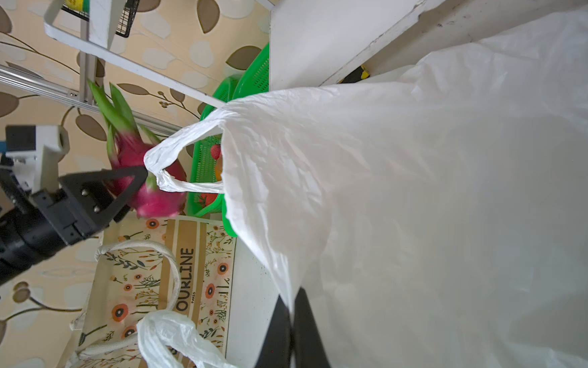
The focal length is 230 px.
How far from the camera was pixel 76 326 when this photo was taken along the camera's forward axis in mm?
510

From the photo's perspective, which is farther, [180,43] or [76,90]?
[76,90]

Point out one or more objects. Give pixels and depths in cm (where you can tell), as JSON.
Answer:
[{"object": "white plastic bag", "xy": [415, 204]}, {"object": "cream cloth tote", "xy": [178, 273], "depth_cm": 47.7}]

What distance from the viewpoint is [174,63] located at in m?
0.62

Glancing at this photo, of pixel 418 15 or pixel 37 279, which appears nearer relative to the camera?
pixel 418 15

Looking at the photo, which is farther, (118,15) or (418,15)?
(118,15)

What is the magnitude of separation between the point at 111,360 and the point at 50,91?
2.350ft

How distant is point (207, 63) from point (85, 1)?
508 millimetres

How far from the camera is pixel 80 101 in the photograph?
68.8 centimetres

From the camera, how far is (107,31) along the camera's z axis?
0.16m

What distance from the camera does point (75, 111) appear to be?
2.282 feet

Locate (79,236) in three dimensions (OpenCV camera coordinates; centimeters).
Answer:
(-23.9, 5.4, 25.1)

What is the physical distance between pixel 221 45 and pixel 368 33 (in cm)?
52.2

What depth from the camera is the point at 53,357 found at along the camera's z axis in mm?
545

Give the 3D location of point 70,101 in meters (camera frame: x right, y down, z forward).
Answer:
(-0.690, -0.240, 0.679)

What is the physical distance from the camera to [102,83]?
667 mm

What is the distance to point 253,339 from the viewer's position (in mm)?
489

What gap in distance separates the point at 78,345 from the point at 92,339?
18 millimetres
